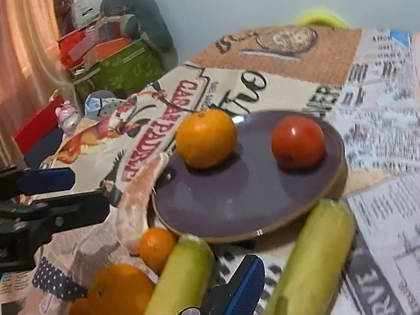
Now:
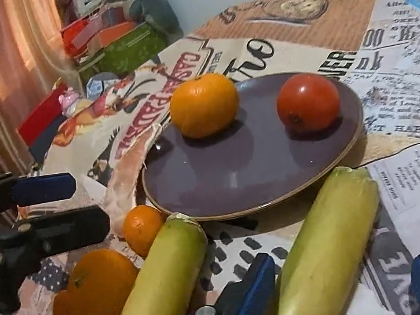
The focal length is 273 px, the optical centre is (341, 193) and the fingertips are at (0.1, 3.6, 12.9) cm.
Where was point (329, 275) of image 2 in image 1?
[315, 287]
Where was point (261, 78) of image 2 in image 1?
[255, 114]
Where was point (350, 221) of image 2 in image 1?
[332, 245]
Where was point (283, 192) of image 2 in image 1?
[276, 220]
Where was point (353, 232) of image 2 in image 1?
[334, 254]
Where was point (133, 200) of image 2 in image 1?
[145, 221]
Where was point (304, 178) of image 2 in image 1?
[294, 209]
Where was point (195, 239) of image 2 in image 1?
[206, 257]
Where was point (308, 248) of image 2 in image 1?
[298, 267]
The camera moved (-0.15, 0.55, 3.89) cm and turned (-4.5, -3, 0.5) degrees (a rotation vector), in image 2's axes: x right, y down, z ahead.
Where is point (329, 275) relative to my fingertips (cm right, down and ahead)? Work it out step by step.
In image 1: (315, 287)
Lens distortion: too large to triangulate
Depth: about 12.3 cm
Right of the camera: about -0.6 cm
Down from the camera: about 3.9 cm
Offset = (right, down, depth) - fingertips = (-0.6, 3.9, 12.3) - (0.1, 3.6, 12.9) = (-0.7, 0.3, -0.6) cm
If I closed now, would that point be between the fingertips? yes
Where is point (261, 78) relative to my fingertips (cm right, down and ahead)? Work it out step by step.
In image 1: (255, 114)
Lens distortion: too large to triangulate
Depth: about 27.2 cm
Right of the camera: about -8.9 cm
Down from the camera: about -12.6 cm
Offset = (right, down, depth) - fingertips = (-8.9, -12.6, 27.2) - (0.1, 3.6, 12.9) = (-9.0, -16.2, 14.3) cm
If I closed now, would that point be between the fingertips? no
